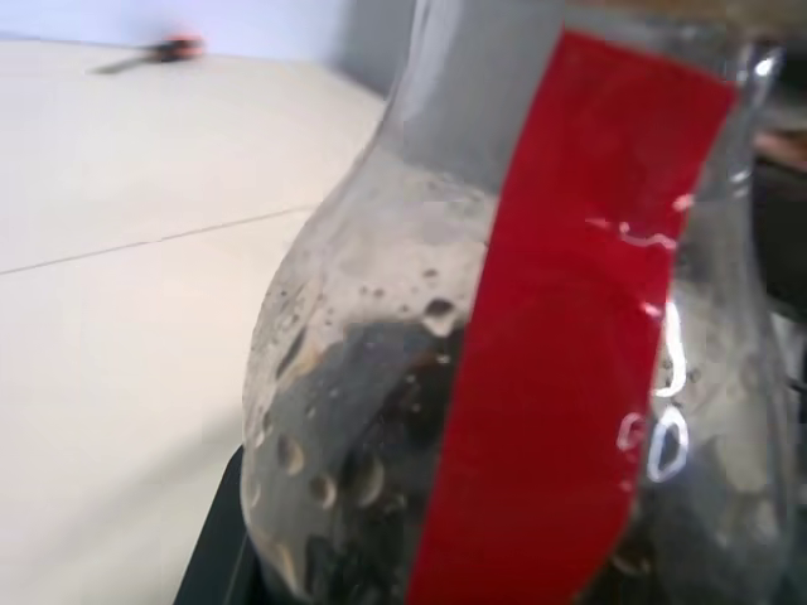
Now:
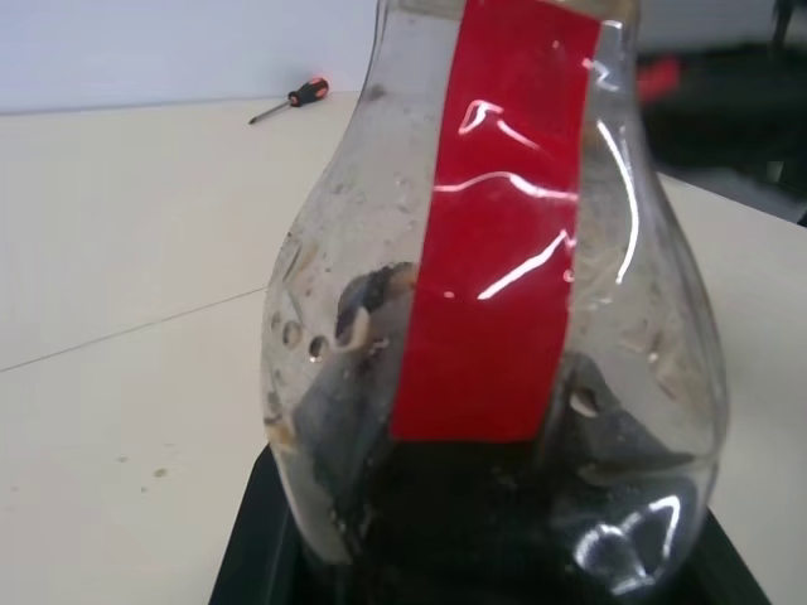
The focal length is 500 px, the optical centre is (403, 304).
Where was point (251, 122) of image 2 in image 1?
[98, 73]
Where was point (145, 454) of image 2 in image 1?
out of view
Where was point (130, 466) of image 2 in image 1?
out of view
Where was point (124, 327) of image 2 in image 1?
out of view
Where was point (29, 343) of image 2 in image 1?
out of view
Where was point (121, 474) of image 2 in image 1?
out of view
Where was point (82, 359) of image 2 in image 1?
out of view
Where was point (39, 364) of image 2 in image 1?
out of view
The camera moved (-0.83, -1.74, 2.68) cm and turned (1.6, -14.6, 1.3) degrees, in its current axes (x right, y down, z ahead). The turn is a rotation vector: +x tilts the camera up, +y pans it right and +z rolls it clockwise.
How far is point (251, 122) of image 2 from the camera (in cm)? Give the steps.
Same point in image 1: (98, 73)
Lens distortion: small
Corrected for the turn = (98, 73) rotated by (-1.6, 14.6, -1.3) degrees = (250, 118)
Shift in y = 118 − 122 = -4 px, too small to triangulate
Depth ≈ 57.5 cm
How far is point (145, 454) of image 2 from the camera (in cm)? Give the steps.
Same point in image 1: out of view, so can't triangulate
Depth ≈ 21.1 cm
